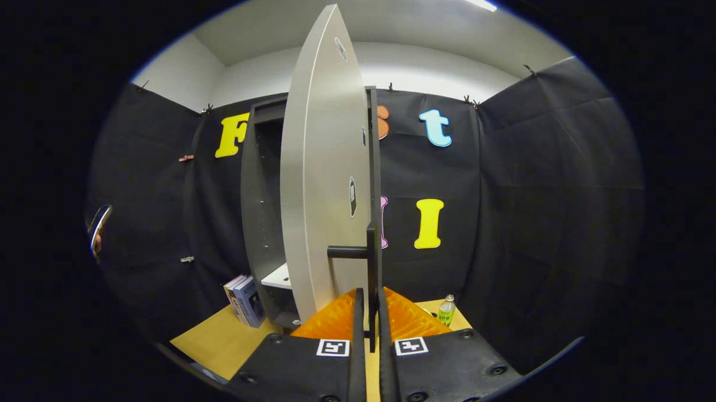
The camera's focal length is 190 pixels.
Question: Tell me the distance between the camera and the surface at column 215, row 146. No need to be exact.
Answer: I'd say 86 centimeters.

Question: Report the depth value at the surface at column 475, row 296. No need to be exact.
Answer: Estimated at 90 centimeters.

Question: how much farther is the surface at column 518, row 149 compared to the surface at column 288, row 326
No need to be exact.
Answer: Roughly 17 centimeters farther from the camera.

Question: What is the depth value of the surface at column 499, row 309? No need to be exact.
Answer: Somewhere near 65 centimeters.

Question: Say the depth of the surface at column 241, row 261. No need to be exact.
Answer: That's 87 centimeters.

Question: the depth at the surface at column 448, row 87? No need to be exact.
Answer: Its depth is about 98 centimeters.

